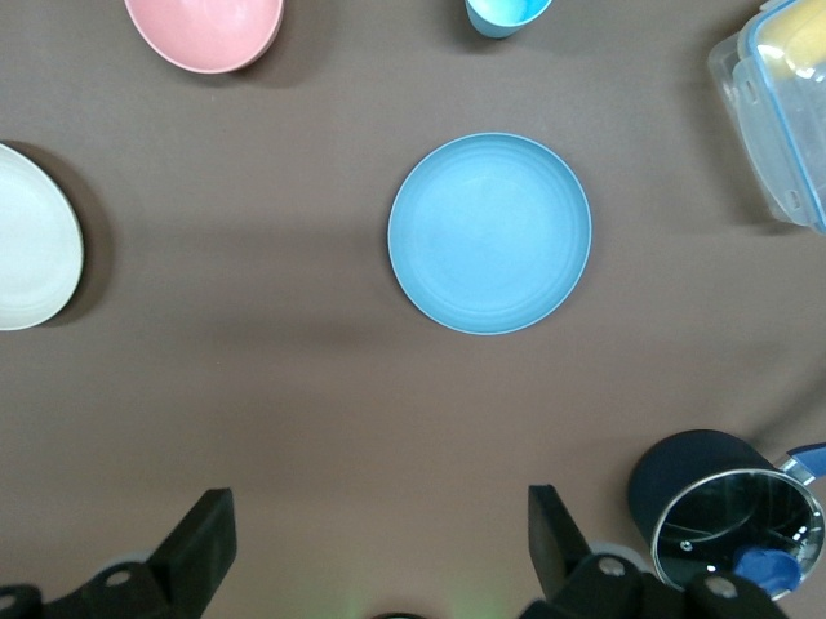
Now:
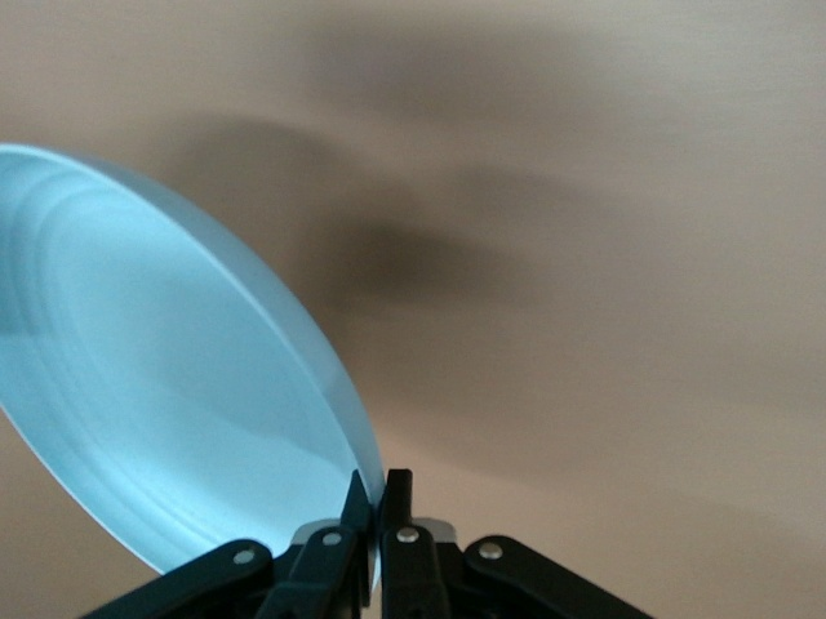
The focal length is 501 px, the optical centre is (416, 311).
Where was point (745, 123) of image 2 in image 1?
[546, 110]
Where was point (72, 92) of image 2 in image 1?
[191, 152]
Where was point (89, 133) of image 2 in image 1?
[199, 174]
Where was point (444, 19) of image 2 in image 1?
[402, 85]
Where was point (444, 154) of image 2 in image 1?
[412, 149]
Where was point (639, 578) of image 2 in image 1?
[577, 398]
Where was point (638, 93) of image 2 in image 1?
[497, 105]
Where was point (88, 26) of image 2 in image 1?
[206, 114]
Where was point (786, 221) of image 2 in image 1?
[578, 151]
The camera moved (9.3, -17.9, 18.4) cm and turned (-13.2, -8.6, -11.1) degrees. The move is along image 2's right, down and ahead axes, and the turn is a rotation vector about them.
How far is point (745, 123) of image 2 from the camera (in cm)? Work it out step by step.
In image 1: (546, 110)
Lens distortion: small
Without the rotation = (546, 110) rotated by (13.2, 8.6, 11.1) degrees = (711, -14)
Shift in y = -14 - 123 = -137 px
Pixels from centre = -14 - 311 = -325 px
Depth = (focal length * move down - pixels from centre * move ahead) / shift = (501 * (-17.9) - (-325) * 18.4) / (-137) = (-8967.9 - (-5980)) / (-137) = -2987.9 / (-137) = 21.8 cm
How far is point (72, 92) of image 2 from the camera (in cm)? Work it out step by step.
In image 1: (191, 152)
Lens distortion: small
Without the rotation = (191, 152) rotated by (13.2, 8.6, 11.1) degrees = (304, -12)
Shift in x = 304 - 72 = 232 px
Pixels from centre = 304 - 416 = -112 px
Depth = (focal length * move right - pixels from centre * move ahead) / shift = (501 * 9.3 - (-112) * 18.4) / 232 = (4659.3 - (-2060.8)) / 232 = 6720.1 / 232 = 29.0 cm
